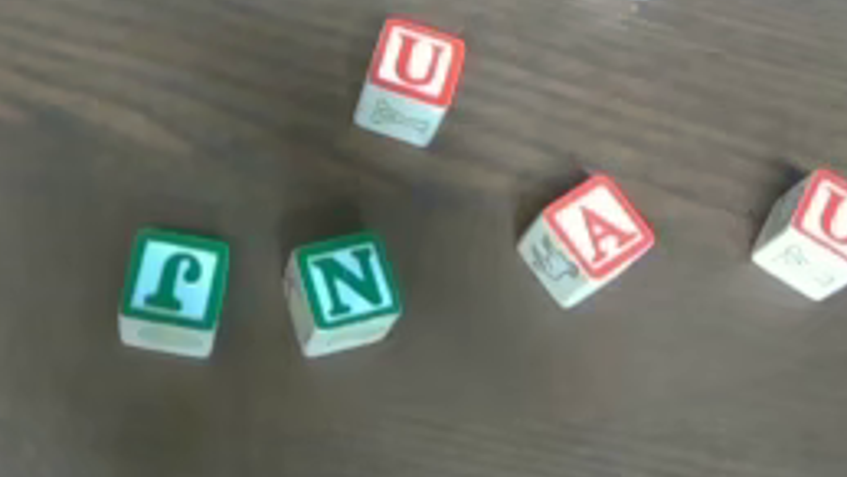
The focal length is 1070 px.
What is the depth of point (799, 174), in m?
0.414
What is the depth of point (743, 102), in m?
0.425
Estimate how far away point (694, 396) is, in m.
0.368
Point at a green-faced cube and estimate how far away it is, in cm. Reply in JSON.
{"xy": [171, 298], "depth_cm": 32.8}
